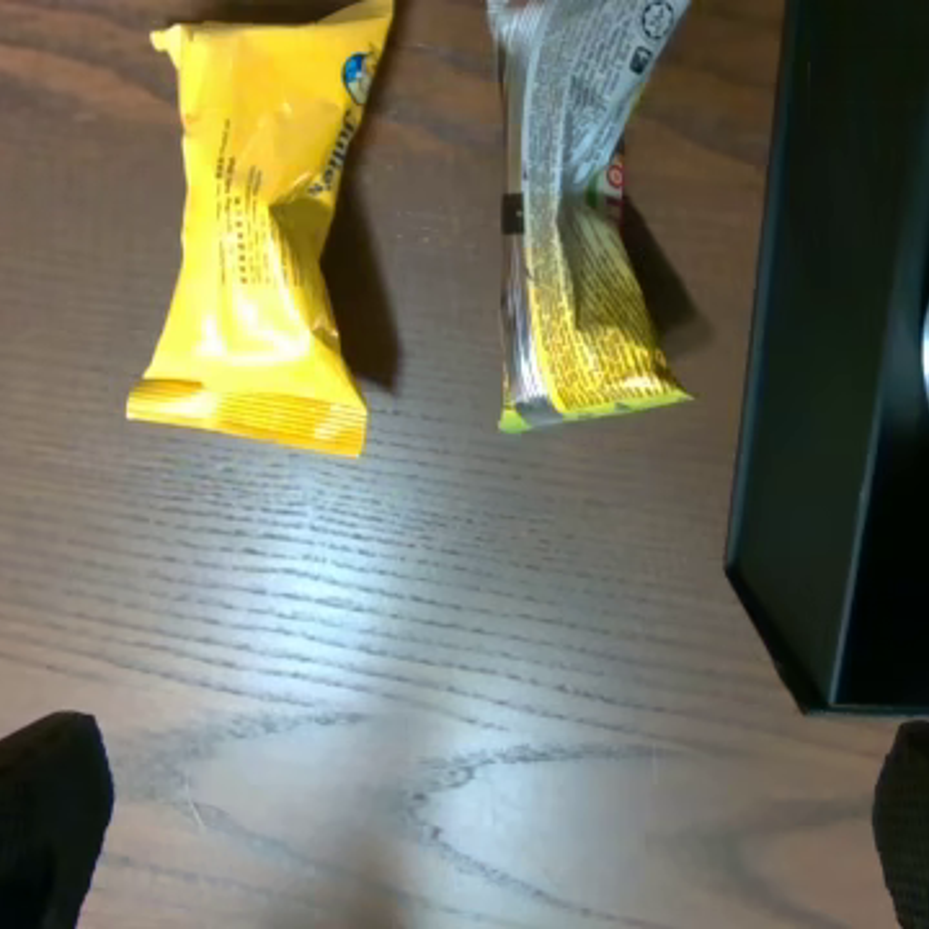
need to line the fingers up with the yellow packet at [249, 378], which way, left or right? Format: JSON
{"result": "left"}
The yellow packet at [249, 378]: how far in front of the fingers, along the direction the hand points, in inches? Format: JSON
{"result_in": 5.4}
